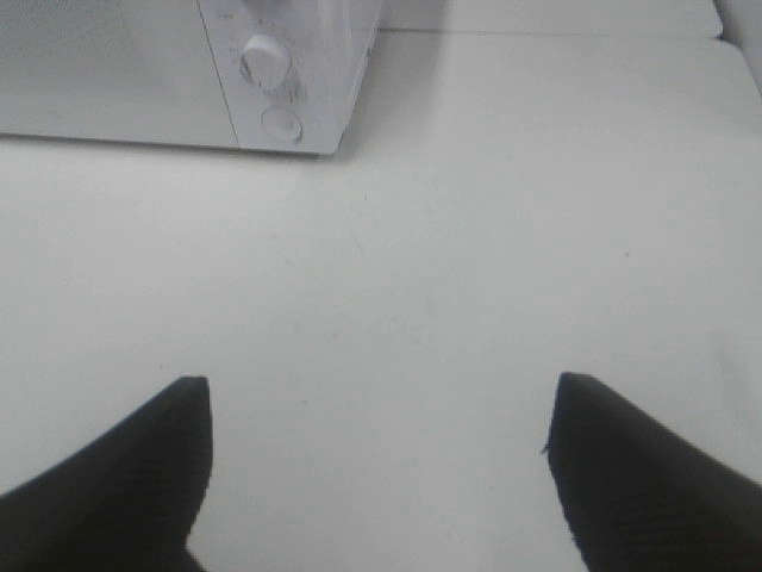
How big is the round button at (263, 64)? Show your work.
Physical size ≈ 3.8 cm
Edges: (254, 84), (277, 39)
Apparent size = √((277 − 254)² + (84 − 39)²) = 51 px
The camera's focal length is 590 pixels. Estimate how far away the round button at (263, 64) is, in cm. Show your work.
Distance = focal length × physical size / apparent size = 590 × 3.8 / 51 = 44.0 cm
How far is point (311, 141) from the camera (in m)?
0.529
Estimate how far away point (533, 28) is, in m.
0.701
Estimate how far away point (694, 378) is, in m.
0.402
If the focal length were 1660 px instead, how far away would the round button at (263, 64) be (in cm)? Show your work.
Distance = focal length × physical size / apparent size = 1660 × 3.8 / 51 = 123.7 cm
